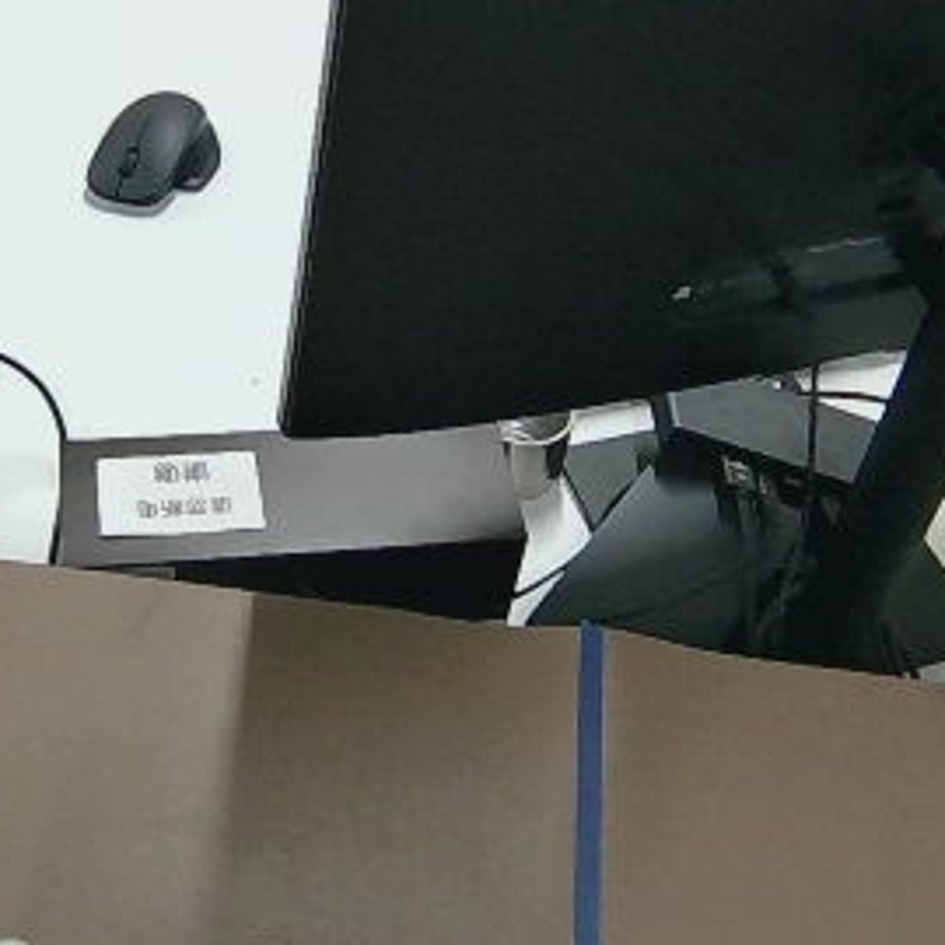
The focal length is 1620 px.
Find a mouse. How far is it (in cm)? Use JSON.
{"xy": [162, 145], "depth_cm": 105.1}
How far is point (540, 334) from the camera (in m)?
0.716
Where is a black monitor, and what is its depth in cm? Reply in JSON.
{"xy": [775, 71], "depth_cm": 62.7}
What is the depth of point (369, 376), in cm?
71.3
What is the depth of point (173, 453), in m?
0.818
